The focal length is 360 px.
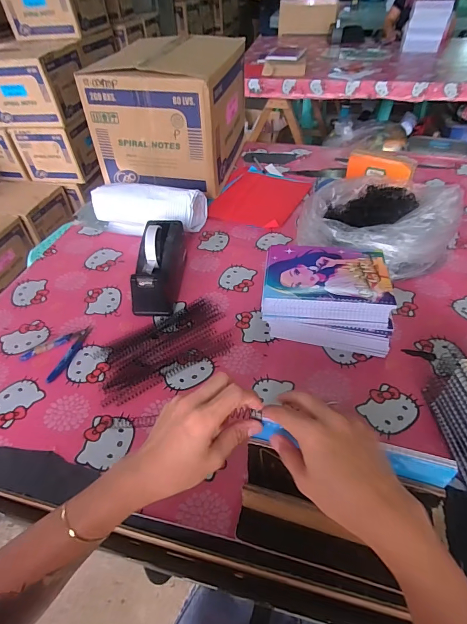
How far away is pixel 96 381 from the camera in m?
0.603

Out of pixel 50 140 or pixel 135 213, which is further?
pixel 50 140

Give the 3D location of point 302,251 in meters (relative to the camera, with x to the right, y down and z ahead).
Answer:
(0.124, -0.109, 0.653)

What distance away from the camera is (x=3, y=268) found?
75.48 inches

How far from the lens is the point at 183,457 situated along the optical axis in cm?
32.6

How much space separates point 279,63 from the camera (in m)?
2.012

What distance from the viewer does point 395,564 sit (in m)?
0.274

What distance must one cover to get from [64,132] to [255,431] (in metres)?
2.275

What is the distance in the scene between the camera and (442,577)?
26.0cm

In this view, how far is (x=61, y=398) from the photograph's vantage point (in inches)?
23.02

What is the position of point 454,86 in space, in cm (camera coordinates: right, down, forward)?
(113.8, -115.8, 187.4)

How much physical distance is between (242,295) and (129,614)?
105.8cm

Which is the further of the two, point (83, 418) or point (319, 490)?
point (83, 418)

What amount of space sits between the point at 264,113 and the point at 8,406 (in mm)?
2245

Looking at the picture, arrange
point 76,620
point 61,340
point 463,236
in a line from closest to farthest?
1. point 61,340
2. point 463,236
3. point 76,620

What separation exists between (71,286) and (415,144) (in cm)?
223.4

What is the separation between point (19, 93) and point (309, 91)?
1.604m

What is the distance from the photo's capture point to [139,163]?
1.000 meters

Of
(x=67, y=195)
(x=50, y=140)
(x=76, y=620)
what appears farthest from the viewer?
(x=67, y=195)

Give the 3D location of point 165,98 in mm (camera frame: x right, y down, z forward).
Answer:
(-162, -507, 866)

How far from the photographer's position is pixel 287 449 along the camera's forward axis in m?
0.347

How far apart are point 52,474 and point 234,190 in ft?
2.741
